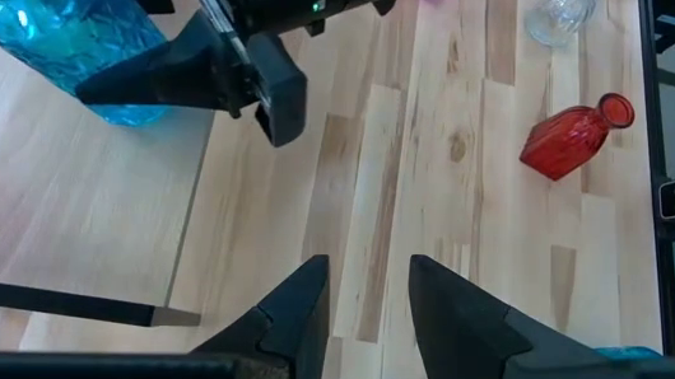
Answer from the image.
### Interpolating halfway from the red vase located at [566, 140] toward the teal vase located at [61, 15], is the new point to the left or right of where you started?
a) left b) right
a)

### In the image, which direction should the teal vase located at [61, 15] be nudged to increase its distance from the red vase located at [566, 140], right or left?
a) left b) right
a)

